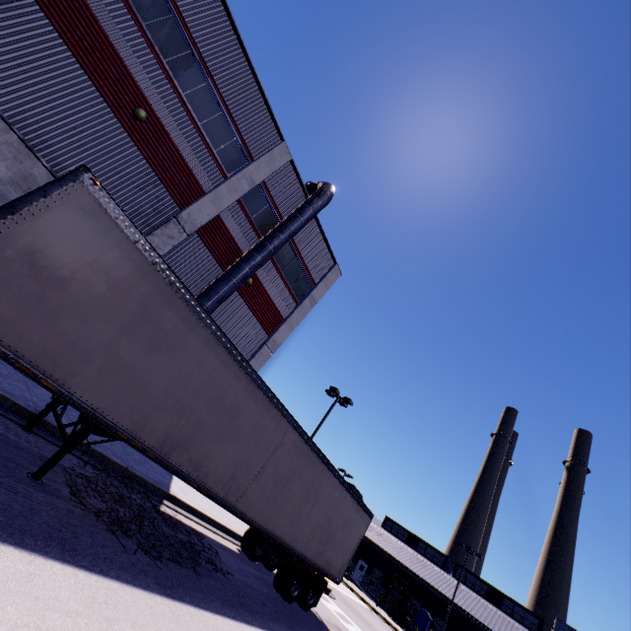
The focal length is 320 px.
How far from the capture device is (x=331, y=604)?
16.1 m

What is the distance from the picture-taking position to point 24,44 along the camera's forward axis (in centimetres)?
951

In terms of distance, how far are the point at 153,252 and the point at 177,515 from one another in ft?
27.6

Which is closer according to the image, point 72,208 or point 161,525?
point 72,208

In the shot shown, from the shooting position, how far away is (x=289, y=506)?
973 centimetres

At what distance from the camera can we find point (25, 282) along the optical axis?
15.8ft

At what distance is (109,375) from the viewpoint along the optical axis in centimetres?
579

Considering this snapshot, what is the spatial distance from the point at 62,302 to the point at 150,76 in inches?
449

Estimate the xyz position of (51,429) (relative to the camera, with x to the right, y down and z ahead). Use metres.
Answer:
(-6.38, 2.75, 7.63)

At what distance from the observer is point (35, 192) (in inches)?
189

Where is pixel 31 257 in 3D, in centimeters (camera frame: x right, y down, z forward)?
(-436, -88, 483)

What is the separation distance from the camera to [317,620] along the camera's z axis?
11.1 meters

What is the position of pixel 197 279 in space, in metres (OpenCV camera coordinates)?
(-5.46, -1.67, 14.61)

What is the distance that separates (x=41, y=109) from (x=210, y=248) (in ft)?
22.9

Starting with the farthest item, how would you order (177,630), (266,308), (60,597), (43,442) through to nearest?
(266,308) → (43,442) → (177,630) → (60,597)

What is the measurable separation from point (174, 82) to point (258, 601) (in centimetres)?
1788

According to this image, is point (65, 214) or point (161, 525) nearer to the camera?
point (65, 214)

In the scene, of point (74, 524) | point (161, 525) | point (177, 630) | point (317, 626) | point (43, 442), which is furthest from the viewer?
point (317, 626)

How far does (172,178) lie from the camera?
13125mm

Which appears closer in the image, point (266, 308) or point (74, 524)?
point (74, 524)

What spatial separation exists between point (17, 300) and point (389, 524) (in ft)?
209

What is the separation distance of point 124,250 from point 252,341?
474 inches

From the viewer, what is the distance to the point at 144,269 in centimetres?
598
